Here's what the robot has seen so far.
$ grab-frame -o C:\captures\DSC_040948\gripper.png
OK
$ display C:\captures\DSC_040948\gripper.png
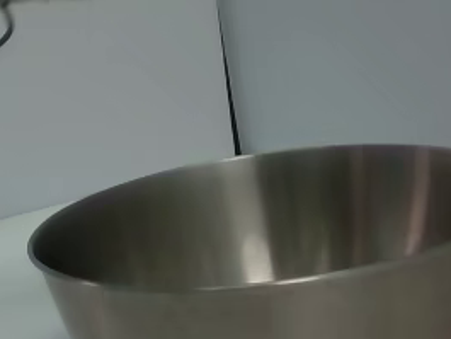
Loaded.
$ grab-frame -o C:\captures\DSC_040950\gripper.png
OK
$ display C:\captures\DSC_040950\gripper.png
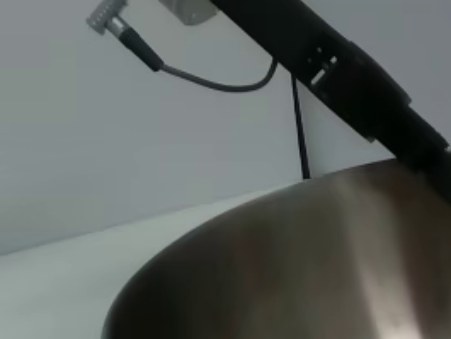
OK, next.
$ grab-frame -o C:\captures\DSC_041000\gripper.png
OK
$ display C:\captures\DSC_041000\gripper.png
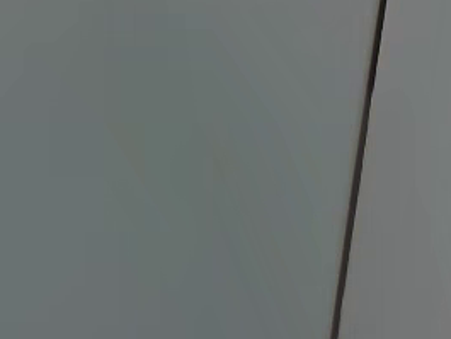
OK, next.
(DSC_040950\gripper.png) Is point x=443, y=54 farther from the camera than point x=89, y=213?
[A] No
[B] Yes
A
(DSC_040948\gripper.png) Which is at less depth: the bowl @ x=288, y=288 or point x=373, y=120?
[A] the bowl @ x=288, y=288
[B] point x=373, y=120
A
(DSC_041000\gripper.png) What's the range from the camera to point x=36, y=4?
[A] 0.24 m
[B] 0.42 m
B
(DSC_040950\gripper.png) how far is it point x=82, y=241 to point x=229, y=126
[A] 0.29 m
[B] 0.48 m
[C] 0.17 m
C
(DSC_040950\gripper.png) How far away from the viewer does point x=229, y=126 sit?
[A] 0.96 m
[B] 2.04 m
A
